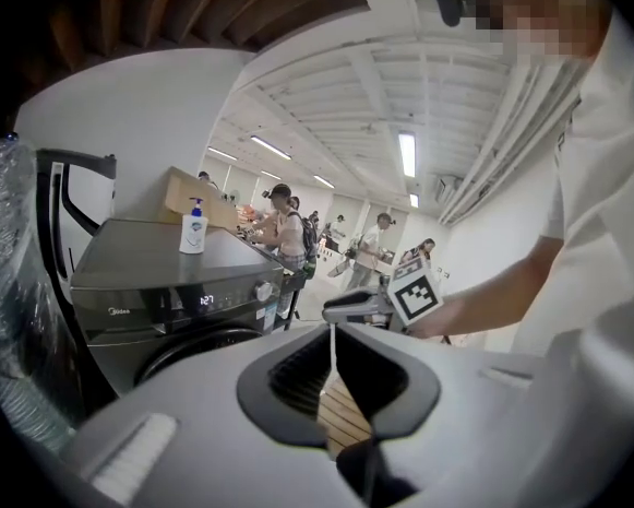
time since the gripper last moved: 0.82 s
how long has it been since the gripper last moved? 0.82 s
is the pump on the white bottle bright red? no, the pump on the white bottle is blue.
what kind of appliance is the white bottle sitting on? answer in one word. washer
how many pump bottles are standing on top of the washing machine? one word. one
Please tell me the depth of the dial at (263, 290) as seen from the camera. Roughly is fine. 0.5 m
